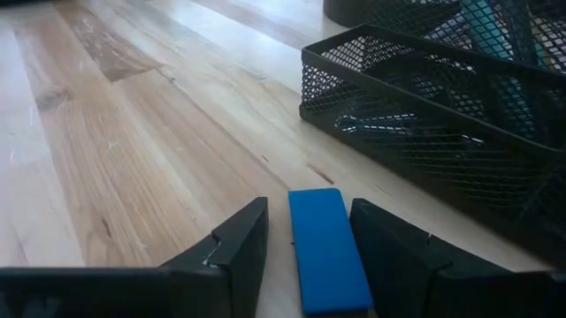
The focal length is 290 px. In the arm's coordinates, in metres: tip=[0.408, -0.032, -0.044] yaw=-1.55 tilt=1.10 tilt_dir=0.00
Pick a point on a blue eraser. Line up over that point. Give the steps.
Blue eraser: pixel (326, 247)
Spot straight below the gripper: (311, 209)
Error right in the picture ≈ 0.003 m
Error up in the picture ≈ -0.019 m
Picture right, in the arm's axes = (cos(yaw), sin(yaw)) = (cos(-1.55), sin(-1.55)) = (0.021, -1.000)
Picture up, in the arm's axes = (-sin(yaw), cos(yaw)) = (1.000, 0.021)
Move = error right · picture right + error up · picture up = 0.003 · (0.021, -1.000) + (-0.019) · (1.000, 0.021) = (-0.019, -0.003) m
Goal = tip + move = (0.408, -0.032) + (-0.019, -0.003) = (0.389, -0.035) m
Length of the move = √((-0.019)² + (-0.003)²) = 0.019 m
Lined up already (within 0.02 m)? 0.019 < 0.02, so yes
